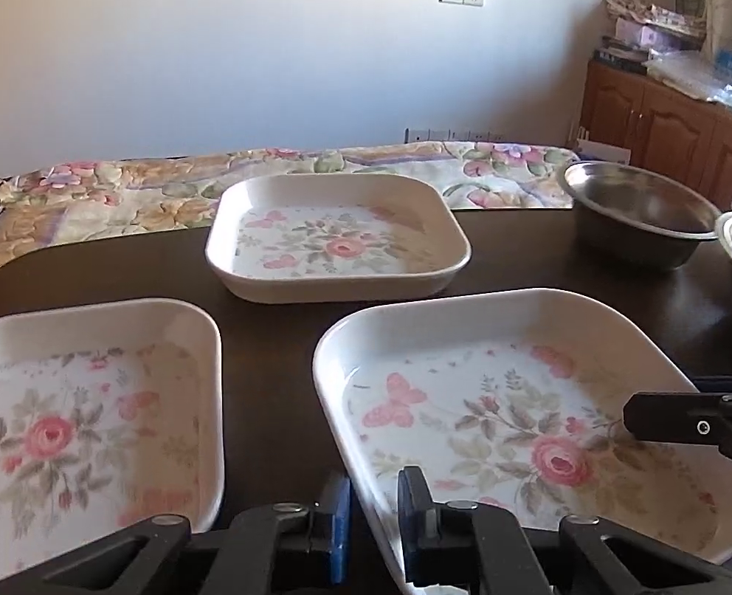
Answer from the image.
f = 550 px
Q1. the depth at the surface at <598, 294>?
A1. 12.1 in

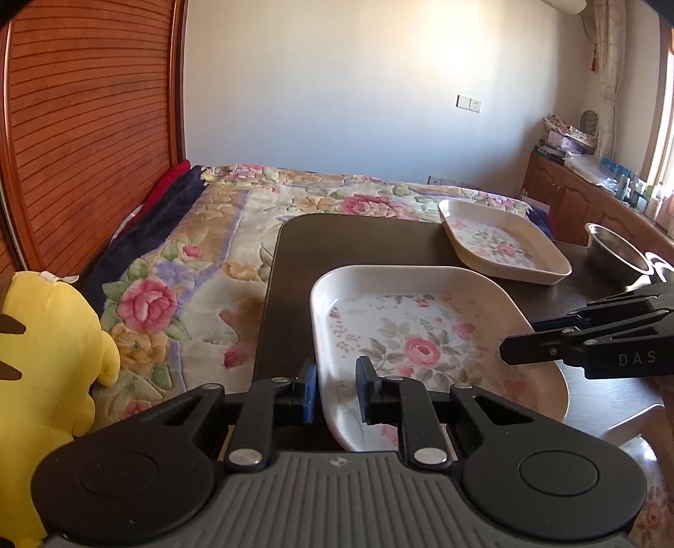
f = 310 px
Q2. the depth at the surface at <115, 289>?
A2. 18.1 in

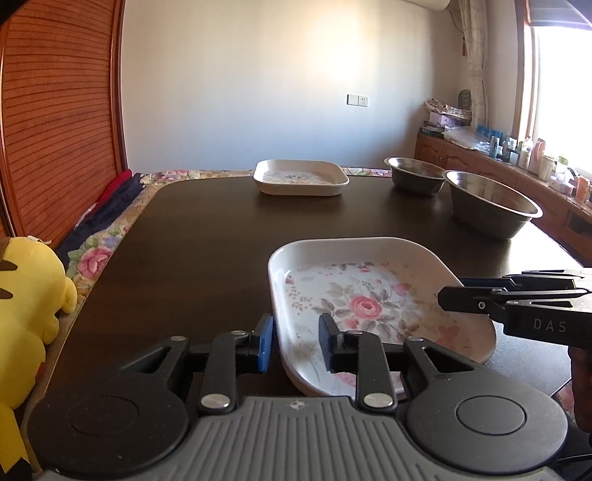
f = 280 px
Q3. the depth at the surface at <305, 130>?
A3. 77.5 in

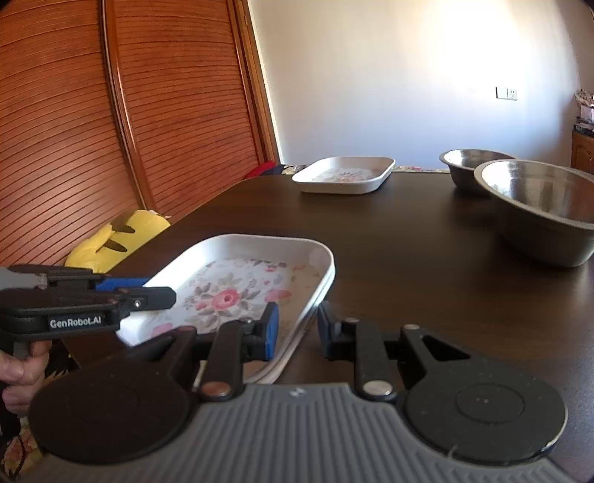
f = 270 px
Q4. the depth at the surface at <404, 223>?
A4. 11.0 in

